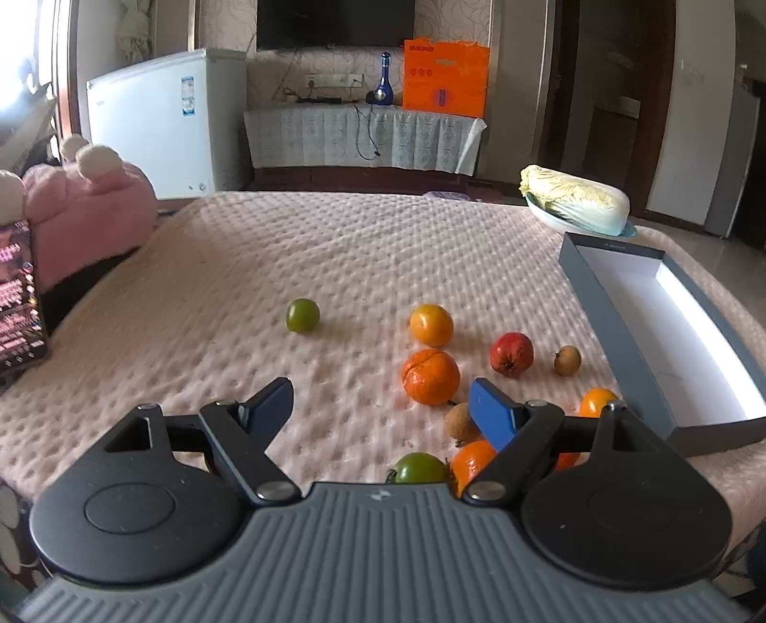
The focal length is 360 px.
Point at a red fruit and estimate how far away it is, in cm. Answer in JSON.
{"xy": [511, 353], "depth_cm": 24.9}
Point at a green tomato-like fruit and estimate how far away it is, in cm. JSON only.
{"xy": [419, 469], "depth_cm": 17.4}
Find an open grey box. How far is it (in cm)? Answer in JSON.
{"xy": [670, 330], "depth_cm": 31.1}
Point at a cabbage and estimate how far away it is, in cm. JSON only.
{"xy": [574, 201], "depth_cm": 50.0}
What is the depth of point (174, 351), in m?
0.261
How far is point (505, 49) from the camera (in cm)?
166.3
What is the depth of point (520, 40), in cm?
161.9
